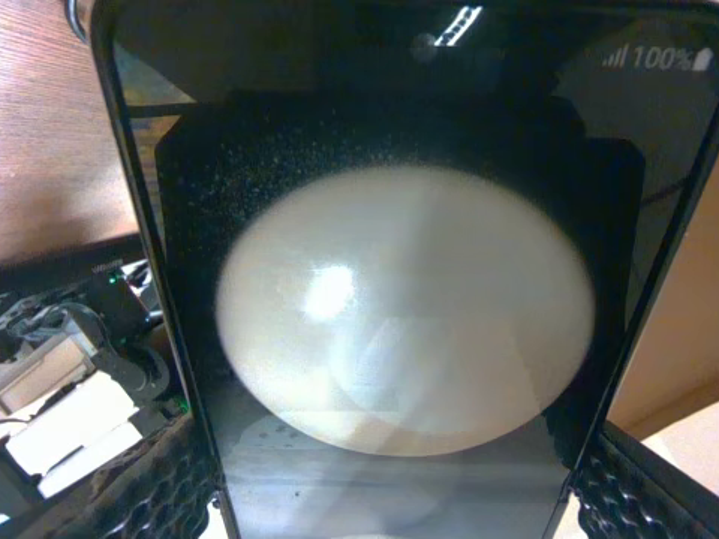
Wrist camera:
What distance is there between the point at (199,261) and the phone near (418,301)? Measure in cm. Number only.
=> 3.3
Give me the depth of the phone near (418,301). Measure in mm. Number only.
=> 72
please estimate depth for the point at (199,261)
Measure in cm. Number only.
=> 7.4
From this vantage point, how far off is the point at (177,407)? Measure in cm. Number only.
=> 50.0
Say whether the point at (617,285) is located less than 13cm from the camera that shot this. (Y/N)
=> Y
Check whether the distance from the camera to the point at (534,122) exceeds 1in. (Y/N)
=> Y
